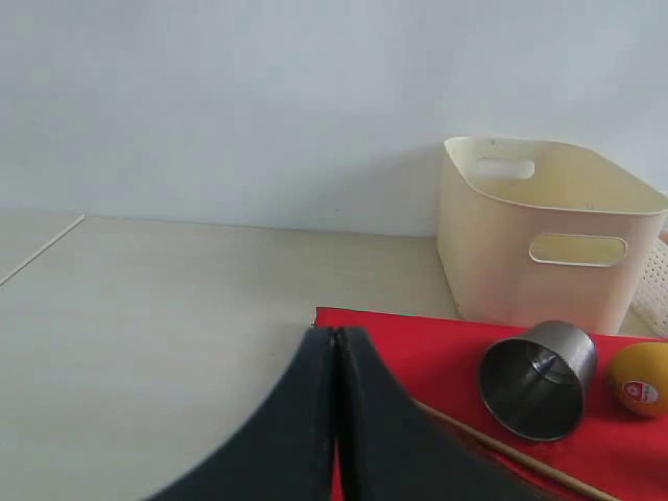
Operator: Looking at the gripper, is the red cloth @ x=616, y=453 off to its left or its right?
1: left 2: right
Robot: 2: right
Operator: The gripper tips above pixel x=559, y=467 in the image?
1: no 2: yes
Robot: 2: yes
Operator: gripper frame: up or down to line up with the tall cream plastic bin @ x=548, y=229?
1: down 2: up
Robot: 1: down
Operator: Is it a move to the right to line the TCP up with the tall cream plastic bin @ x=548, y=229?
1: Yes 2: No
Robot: 1: Yes
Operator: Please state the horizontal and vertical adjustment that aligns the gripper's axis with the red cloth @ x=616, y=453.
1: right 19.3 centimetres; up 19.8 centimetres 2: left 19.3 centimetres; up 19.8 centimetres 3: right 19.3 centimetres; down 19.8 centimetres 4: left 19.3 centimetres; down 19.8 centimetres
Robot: 3: right 19.3 centimetres; down 19.8 centimetres
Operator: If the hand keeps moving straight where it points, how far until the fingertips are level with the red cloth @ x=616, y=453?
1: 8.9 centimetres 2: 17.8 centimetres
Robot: 2: 17.8 centimetres
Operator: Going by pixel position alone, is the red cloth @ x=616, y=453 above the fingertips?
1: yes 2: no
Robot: 2: no
